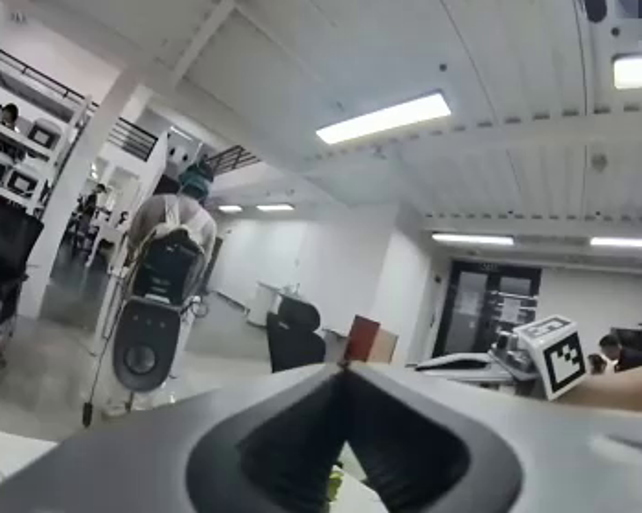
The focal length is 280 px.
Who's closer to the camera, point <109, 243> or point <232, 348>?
Point <232, 348> is closest.
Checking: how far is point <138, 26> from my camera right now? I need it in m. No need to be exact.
It's 1.9 m away.
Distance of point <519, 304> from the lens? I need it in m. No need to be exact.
I'd say 4.4 m.
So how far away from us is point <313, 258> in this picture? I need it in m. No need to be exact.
The depth is 4.8 m.
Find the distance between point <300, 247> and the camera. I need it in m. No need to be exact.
Somewhere near 5.0 m.
